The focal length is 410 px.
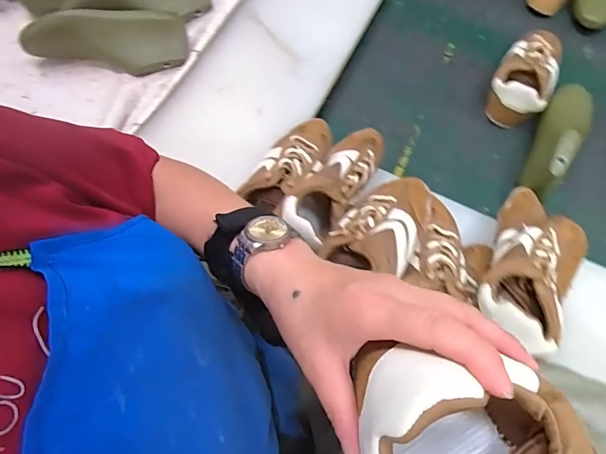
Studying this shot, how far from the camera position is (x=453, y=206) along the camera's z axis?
2.081 ft

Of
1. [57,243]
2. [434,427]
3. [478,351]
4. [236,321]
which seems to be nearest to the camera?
[478,351]

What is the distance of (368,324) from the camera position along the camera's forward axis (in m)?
0.20

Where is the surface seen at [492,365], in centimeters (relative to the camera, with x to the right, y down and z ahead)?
(8.1, 5.9, 17.4)

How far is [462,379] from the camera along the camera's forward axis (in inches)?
6.86

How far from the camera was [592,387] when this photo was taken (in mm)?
426

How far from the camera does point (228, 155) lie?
0.69 m

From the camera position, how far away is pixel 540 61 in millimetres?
736

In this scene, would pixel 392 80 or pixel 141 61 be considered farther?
pixel 392 80

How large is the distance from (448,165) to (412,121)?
0.11 m

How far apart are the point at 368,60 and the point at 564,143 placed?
0.38 metres

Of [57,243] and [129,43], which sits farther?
[129,43]

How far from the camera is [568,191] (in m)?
0.70

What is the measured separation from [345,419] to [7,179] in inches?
8.27

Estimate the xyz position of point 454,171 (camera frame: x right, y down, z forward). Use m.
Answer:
(0.271, -0.099, 0.717)

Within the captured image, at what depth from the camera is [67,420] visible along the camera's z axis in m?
0.17

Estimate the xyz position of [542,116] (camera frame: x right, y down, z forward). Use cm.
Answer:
(44.0, -20.4, 73.4)

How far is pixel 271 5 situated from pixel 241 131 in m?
0.31

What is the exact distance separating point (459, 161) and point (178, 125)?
0.49 metres

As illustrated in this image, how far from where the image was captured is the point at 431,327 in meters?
0.18

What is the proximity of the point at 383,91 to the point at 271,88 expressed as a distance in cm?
22.6

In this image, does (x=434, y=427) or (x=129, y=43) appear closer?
(x=434, y=427)

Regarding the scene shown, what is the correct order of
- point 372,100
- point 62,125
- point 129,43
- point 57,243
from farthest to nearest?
point 372,100, point 129,43, point 62,125, point 57,243
